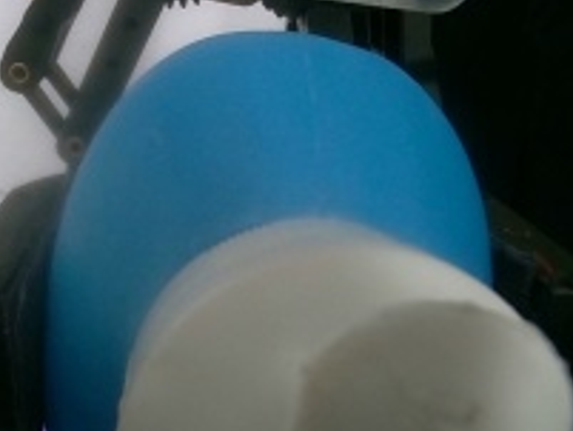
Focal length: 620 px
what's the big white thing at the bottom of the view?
it looks like the cap of a bottle, seen from very close up.
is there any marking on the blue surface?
it's mostly plain, with a faint line running down near the top.
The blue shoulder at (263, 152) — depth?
0.073 m
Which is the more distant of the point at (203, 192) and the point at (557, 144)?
the point at (557, 144)
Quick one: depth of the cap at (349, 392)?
0.053 m
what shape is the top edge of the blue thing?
a smooth rounded arch
